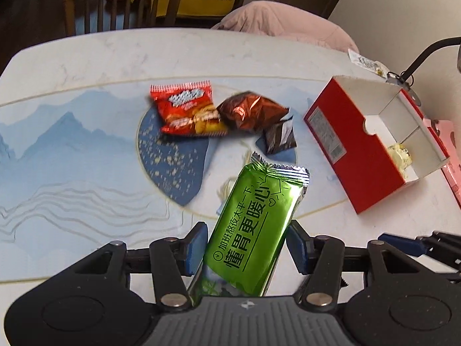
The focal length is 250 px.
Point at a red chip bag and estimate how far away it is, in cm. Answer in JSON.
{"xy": [186, 108], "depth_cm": 34.3}
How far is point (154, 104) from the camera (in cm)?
36.2
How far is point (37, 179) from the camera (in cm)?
23.6
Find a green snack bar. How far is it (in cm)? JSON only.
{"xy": [256, 228], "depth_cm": 14.4}
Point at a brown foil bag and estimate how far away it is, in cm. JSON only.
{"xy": [249, 110], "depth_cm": 34.2}
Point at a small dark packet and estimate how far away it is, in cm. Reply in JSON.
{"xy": [279, 138], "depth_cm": 36.9}
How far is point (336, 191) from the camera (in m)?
0.39
